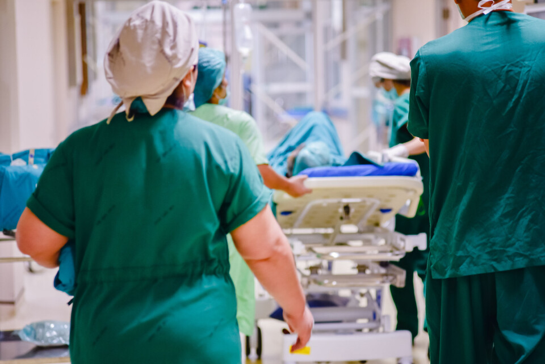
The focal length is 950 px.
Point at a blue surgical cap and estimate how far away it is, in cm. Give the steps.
Pixel: (209, 74)
Edge pixels: (198, 106), (215, 49)
Span in the image = sqrt((215 - 198)^2 + (106 - 49)^2) = 59 px
Physical span: about 26.8 cm
Depth = focal length * physical span / span in the image = 950 * 26.8 / 59 = 431.5 cm
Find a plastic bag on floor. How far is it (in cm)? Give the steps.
Pixel: (46, 333)
Edge pixels: (17, 333), (69, 333)
Span in the image = 69 - 17 = 52 px
Physical span: about 23.9 cm
Depth = focal length * physical span / span in the image = 950 * 23.9 / 52 = 436.6 cm
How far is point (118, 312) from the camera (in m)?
2.886
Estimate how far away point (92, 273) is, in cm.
292.5
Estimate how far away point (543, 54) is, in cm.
322.2
